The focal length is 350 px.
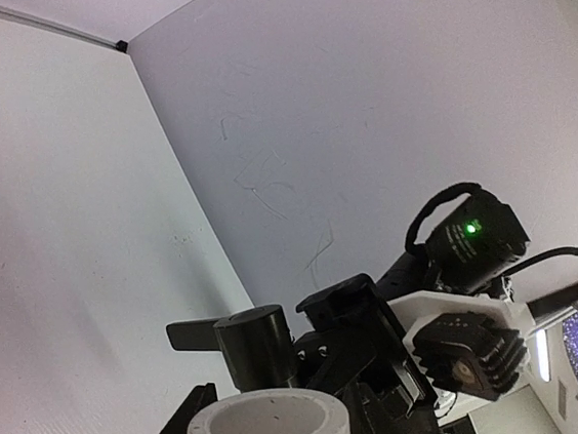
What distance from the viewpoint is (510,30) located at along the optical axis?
0.58 meters

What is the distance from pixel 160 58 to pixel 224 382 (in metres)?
0.66

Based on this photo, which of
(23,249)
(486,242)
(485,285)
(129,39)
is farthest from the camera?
(129,39)

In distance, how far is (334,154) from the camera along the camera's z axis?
0.69 metres

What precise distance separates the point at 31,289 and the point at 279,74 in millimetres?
585

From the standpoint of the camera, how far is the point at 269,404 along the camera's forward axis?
0.08m

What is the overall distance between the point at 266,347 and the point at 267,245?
62.5cm

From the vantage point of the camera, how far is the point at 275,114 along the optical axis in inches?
27.13

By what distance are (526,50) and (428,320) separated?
29.36 inches

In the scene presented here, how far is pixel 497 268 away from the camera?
0.649 feet

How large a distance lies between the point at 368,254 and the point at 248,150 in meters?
0.34

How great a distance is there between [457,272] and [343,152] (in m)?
0.51

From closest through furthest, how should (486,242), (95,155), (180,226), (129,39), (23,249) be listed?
1. (486,242)
2. (23,249)
3. (95,155)
4. (180,226)
5. (129,39)

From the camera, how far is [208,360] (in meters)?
0.50

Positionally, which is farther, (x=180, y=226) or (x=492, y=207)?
(x=180, y=226)

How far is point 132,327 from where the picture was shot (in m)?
0.38

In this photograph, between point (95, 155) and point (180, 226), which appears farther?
point (180, 226)

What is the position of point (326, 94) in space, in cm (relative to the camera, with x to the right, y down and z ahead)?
(7.5, -24.5, 67.0)

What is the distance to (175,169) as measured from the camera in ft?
2.21

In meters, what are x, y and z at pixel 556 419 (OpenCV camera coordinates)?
(3.756, 2.794, 3.292)

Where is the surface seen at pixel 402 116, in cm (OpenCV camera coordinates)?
(22.9, -20.3, 66.1)

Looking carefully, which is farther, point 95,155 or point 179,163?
point 179,163

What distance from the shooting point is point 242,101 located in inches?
27.13
